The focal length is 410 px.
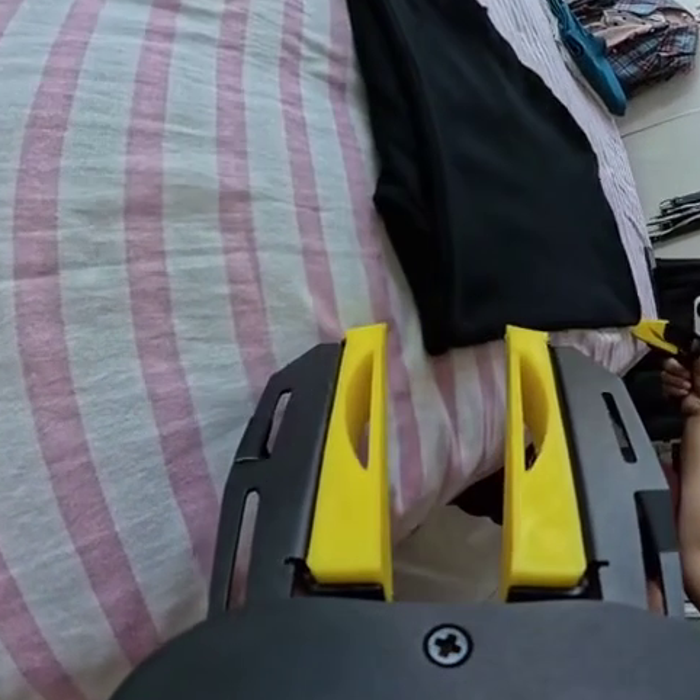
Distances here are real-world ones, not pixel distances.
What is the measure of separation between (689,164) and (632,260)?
1.481m

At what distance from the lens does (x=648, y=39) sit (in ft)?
4.452

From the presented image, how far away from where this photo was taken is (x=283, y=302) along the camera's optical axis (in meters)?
0.205

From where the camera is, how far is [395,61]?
269 mm

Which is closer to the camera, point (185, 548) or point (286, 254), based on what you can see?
point (185, 548)

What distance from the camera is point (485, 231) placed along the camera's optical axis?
333mm

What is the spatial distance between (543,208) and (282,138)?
36.4 centimetres

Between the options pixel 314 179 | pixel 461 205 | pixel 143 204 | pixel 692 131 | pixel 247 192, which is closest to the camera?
pixel 143 204

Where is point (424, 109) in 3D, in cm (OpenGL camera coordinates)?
(4.8, 17.3, -26.0)

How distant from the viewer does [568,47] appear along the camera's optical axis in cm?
86.0

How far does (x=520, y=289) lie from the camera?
1.162 ft

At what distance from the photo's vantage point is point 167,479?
0.513ft

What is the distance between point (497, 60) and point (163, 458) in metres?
0.570

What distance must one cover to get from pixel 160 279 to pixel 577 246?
1.762ft

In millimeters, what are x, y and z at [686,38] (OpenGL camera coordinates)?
(1702, 1683, -1261)

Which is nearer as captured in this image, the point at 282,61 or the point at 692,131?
the point at 282,61

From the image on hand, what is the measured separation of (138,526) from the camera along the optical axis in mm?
144

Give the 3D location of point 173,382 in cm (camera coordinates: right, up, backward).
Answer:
(-7.4, -1.4, -16.4)

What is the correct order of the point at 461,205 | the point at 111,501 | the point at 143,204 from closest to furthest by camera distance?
1. the point at 111,501
2. the point at 143,204
3. the point at 461,205

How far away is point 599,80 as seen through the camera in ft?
3.059

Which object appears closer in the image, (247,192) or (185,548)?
(185,548)

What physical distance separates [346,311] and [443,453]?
0.118 m

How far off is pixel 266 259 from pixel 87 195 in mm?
90
